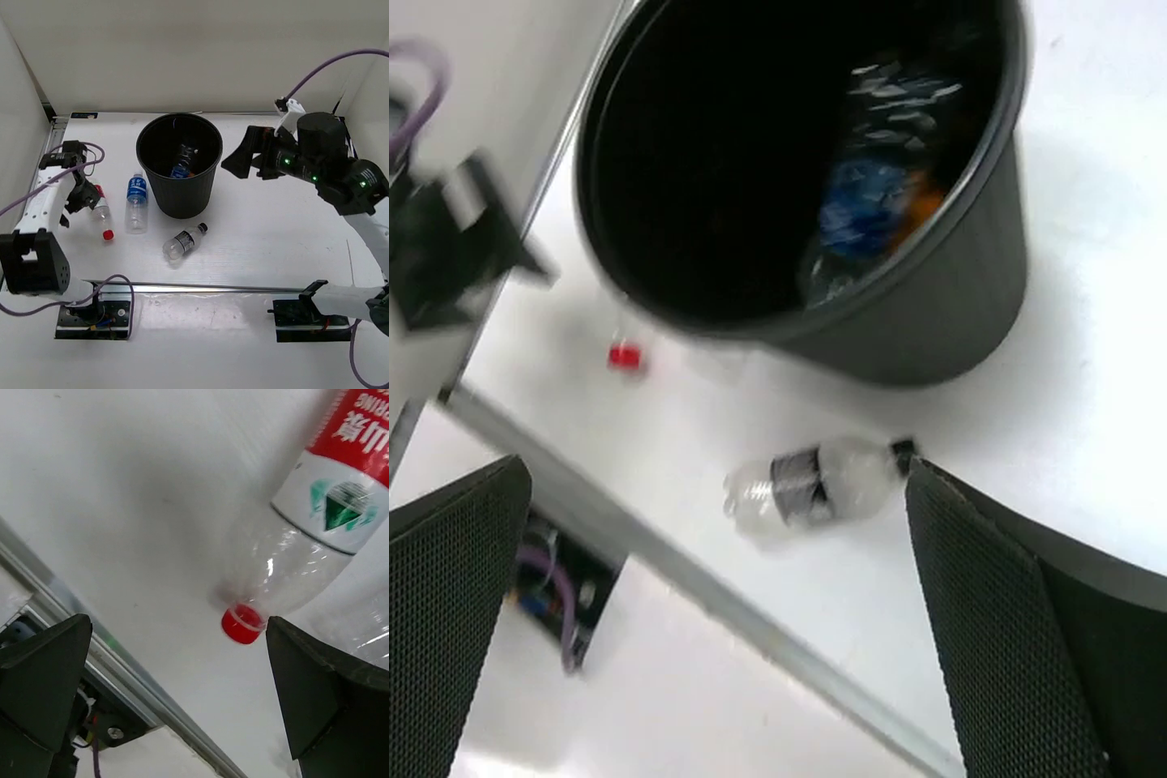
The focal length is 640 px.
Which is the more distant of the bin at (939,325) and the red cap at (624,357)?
the red cap

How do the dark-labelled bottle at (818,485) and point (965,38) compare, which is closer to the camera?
point (965,38)

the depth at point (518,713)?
25.1 in

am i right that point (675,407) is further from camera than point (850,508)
yes

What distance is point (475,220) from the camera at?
19.3 in

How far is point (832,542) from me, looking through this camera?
20.8 in

